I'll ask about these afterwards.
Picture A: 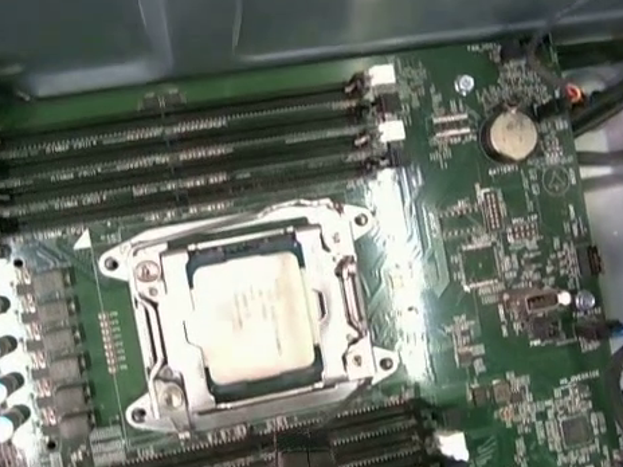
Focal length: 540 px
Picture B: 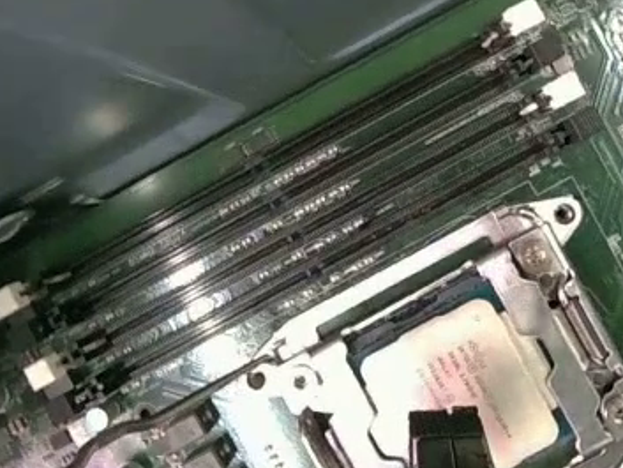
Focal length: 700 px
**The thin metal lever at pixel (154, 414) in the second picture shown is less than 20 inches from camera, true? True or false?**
True.

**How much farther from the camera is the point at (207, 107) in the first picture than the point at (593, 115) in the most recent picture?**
1.4 inches.

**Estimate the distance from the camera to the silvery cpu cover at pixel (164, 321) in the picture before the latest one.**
About 7.3 inches.

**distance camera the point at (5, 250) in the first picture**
About 7.1 inches.

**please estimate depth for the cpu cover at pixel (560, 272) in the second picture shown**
About 7.0 inches.

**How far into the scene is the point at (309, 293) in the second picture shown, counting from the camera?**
About 7.6 inches.

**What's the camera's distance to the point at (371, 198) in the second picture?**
About 7.3 inches.

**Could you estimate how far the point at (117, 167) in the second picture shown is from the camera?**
About 7.6 inches.

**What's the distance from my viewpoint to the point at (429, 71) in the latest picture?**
About 7.1 inches.

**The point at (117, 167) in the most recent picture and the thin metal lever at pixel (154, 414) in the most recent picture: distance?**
About 2.7 inches.

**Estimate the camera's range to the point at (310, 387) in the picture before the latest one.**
About 7.6 inches.

